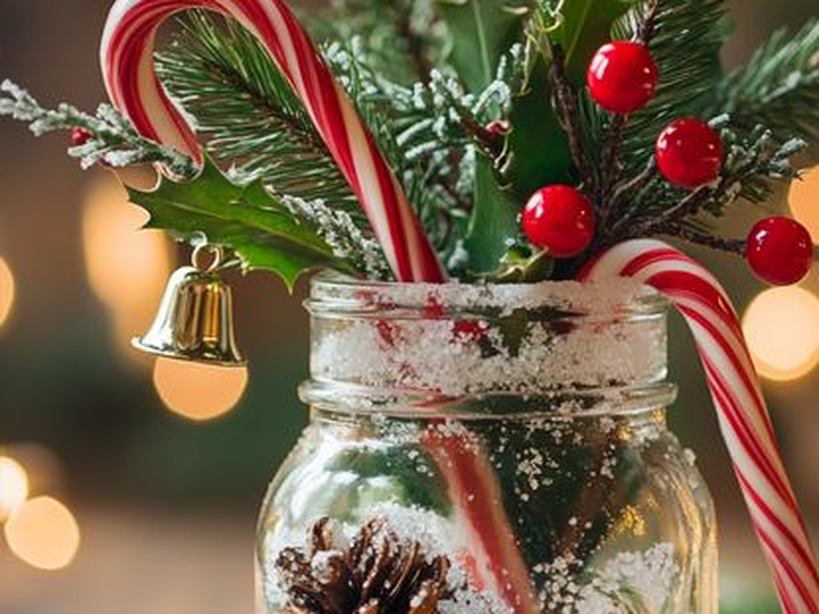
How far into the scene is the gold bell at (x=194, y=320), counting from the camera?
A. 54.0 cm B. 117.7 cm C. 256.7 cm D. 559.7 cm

A

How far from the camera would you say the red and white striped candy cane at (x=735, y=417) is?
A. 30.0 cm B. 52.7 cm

B

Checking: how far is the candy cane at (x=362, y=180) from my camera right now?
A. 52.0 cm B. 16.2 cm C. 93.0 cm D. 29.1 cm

A

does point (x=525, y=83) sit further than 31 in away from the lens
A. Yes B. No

B

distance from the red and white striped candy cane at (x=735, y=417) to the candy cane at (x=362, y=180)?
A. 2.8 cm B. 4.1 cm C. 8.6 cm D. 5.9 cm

C

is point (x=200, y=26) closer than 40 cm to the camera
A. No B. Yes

A

